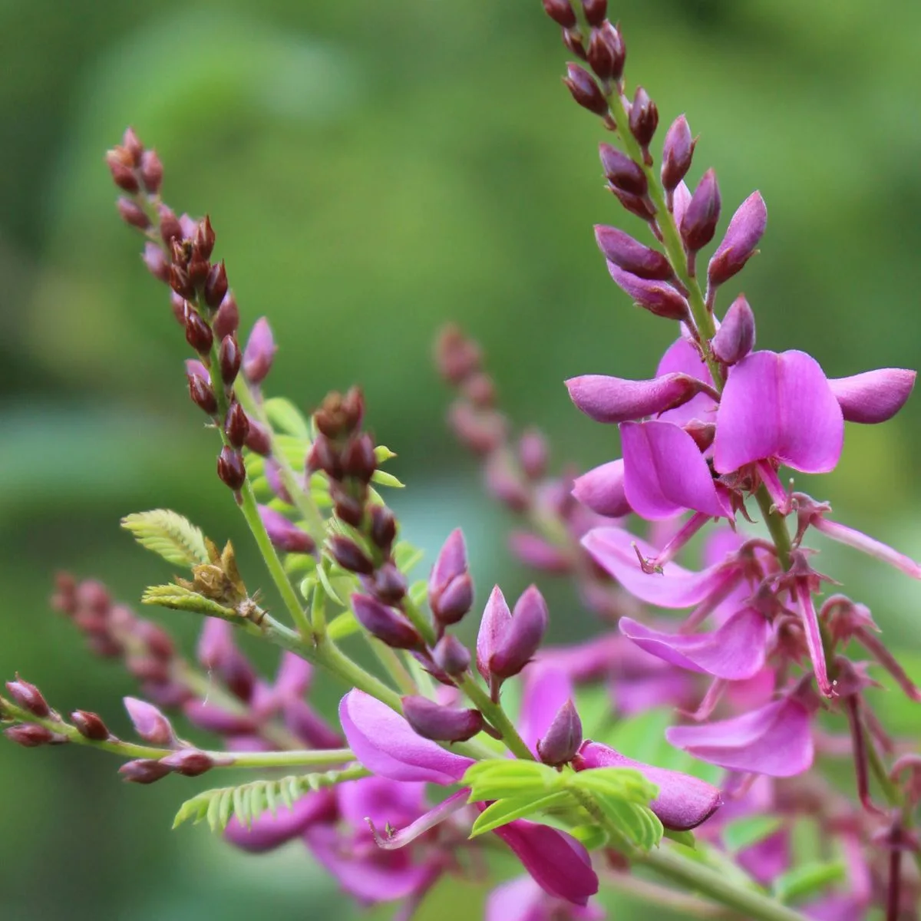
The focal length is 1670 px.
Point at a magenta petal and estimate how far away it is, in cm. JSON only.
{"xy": [709, 646], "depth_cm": 14.8}
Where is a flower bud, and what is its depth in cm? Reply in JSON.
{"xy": [738, 239], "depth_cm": 14.2}
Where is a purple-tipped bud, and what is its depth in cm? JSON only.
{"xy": [520, 635], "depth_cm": 13.4}
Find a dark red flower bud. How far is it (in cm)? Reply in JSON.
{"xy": [701, 212], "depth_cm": 14.1}
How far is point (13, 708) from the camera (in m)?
0.140
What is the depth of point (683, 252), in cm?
14.1
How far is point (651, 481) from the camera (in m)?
0.140
